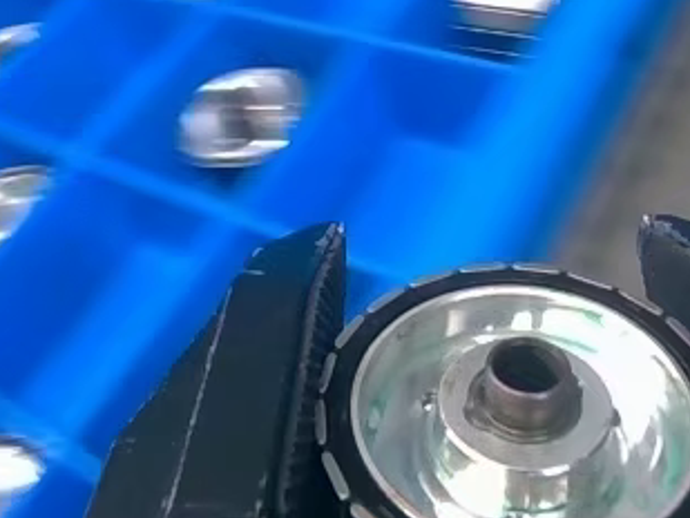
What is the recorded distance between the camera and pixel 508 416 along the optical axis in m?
0.070

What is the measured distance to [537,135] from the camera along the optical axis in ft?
0.557

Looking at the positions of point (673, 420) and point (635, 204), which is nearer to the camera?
point (673, 420)

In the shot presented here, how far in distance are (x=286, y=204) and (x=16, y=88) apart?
101 mm

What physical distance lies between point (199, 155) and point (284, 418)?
193mm

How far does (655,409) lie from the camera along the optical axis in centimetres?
7.4

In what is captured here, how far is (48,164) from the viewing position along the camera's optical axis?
0.254 m

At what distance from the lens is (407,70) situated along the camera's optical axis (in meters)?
0.224

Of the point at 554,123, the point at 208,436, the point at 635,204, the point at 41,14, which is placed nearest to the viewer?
the point at 208,436

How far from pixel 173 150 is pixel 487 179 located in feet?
0.382

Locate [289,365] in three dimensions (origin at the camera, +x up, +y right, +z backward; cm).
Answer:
(-0.8, -0.4, -7.1)

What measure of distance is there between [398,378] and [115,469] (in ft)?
0.082

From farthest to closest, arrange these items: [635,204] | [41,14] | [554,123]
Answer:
1. [41,14]
2. [635,204]
3. [554,123]

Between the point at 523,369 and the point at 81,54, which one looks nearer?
the point at 523,369

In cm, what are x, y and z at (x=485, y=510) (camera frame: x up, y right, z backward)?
(-1.9, 1.1, -6.9)

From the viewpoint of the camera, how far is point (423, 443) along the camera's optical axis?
0.074 meters

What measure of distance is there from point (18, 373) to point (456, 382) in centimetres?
18.7

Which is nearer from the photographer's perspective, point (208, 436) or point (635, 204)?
point (208, 436)

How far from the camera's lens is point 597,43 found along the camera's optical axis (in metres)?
0.182

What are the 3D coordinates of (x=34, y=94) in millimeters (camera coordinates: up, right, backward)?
(50, -93, -267)

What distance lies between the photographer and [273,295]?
7.9 centimetres

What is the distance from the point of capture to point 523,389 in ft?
0.236
